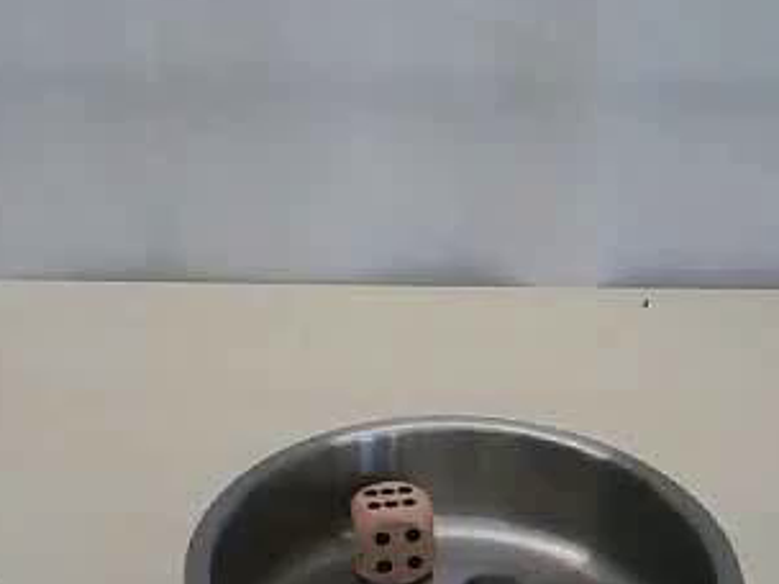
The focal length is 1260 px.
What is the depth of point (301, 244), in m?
0.70
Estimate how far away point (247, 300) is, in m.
0.69
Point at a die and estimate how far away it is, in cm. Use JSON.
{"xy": [388, 508], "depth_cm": 46.3}
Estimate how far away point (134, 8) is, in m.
0.64
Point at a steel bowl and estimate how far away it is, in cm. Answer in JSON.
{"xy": [629, 564], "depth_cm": 45.6}
